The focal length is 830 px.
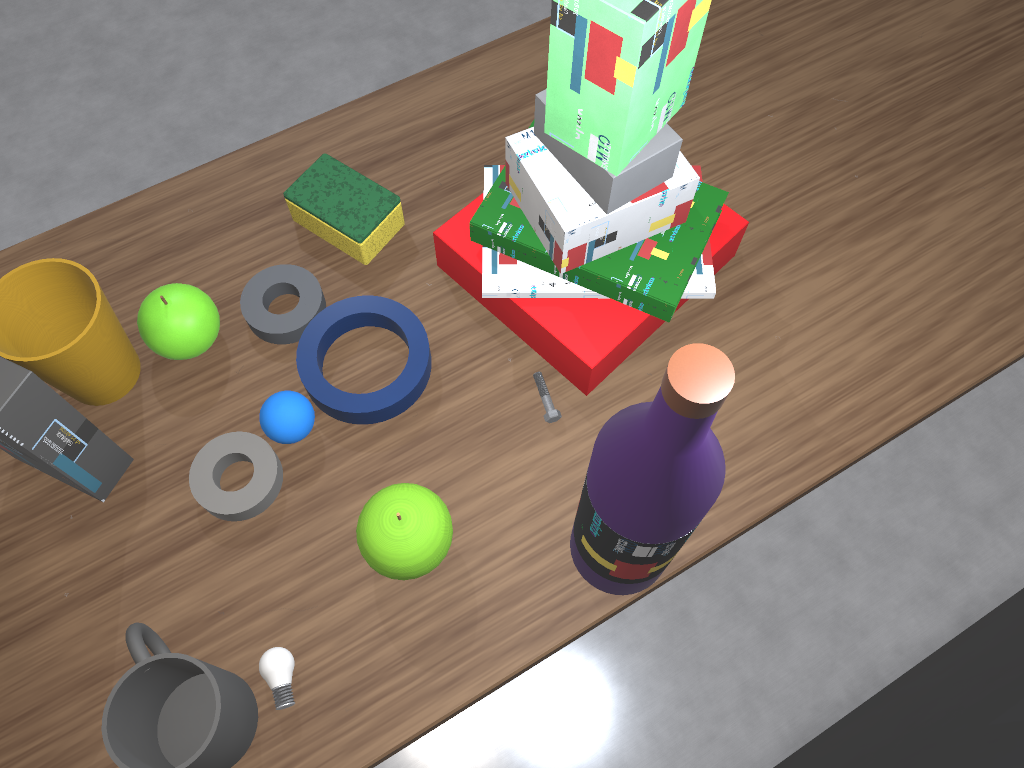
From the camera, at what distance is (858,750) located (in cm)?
98.6

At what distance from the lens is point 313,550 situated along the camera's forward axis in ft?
2.10

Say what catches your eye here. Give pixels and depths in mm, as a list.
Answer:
- bulb (278,675): 579 mm
- ball (287,417): 643 mm

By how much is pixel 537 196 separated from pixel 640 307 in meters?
0.12

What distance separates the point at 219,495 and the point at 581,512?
0.28m

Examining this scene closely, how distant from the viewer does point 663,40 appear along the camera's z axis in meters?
0.49

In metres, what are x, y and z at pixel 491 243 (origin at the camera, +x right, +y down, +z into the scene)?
(-0.017, -0.115, 0.678)

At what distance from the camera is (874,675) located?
1.28m

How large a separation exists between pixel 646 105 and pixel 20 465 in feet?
1.82

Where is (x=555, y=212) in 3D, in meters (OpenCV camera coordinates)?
(0.032, -0.124, 0.603)

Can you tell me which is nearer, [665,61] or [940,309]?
[665,61]

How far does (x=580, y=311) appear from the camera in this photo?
671 mm

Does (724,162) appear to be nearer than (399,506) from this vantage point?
No

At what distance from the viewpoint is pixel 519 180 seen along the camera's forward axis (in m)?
0.65

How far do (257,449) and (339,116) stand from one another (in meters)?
0.36

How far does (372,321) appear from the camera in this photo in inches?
28.19

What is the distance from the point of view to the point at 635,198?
609 millimetres

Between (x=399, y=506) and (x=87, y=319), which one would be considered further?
(x=87, y=319)
